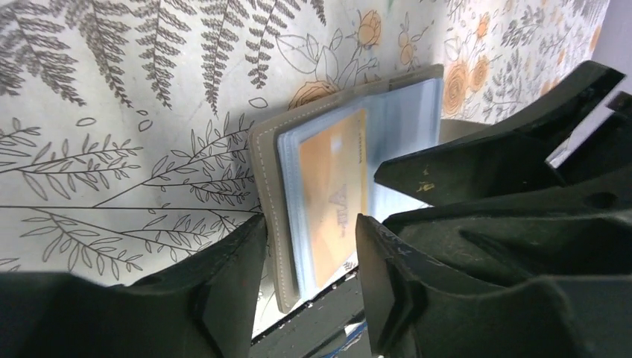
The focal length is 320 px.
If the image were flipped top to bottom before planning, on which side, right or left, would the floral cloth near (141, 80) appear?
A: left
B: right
A
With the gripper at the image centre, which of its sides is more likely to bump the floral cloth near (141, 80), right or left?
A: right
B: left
B
